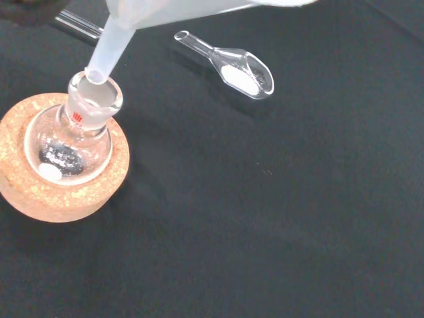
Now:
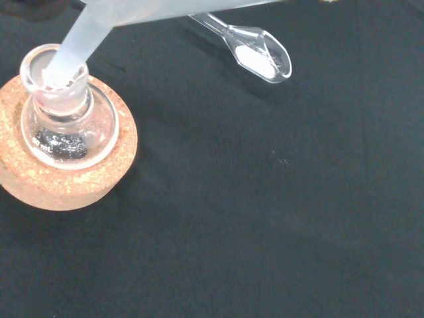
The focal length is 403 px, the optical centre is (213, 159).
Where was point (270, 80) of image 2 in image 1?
[254, 96]
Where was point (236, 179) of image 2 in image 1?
[222, 189]
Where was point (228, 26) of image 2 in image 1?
[213, 48]
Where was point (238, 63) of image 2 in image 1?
[224, 81]
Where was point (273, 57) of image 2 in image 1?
[256, 76]
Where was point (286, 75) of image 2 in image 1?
[269, 92]
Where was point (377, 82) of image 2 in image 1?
[358, 95]
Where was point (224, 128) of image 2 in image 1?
[211, 143]
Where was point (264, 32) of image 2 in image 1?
[246, 53]
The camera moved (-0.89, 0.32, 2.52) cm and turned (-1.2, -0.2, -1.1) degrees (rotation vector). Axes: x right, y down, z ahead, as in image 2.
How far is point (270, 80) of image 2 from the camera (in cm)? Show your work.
Match in image 1: (254, 96)
Lens distortion: small
With the camera's turn undone = (254, 96) rotated by (1.2, 0.2, 1.1) degrees = (257, 88)
Disparity in x = 257 - 270 = -13 px
Pixels from centre = 257 - 213 = 44 px
Depth = (focal length * move right - pixels from centre * move ahead) / disparity = (403 * (-0.89) - 44 * 2.52) / (-13) = (-358.67 - 110.88) / (-13) = -469.55 / (-13) = 36.1 cm
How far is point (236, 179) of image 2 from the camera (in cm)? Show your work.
Match in image 1: (222, 189)
Lens distortion: small
With the camera's turn undone = (222, 189) rotated by (1.2, 0.2, 1.1) degrees = (223, 181)
Disparity in x = 223 - 236 = -13 px
Pixels from centre = 223 - 213 = 10 px
Depth = (focal length * move right - pixels from centre * move ahead) / disparity = (403 * (-0.89) - 10 * 2.52) / (-13) = (-358.67 - 25.2) / (-13) = -383.87 / (-13) = 29.5 cm
